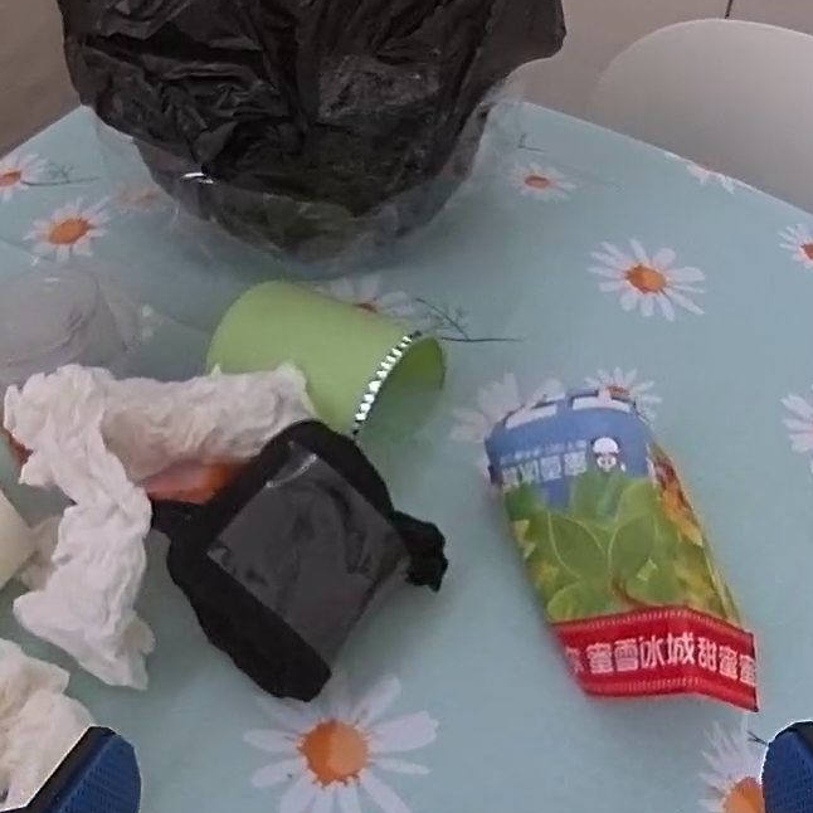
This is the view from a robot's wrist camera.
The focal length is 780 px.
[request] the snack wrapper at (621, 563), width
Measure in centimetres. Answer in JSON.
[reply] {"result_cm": 6.5}
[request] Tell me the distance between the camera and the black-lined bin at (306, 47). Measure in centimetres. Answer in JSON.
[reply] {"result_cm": 24.9}
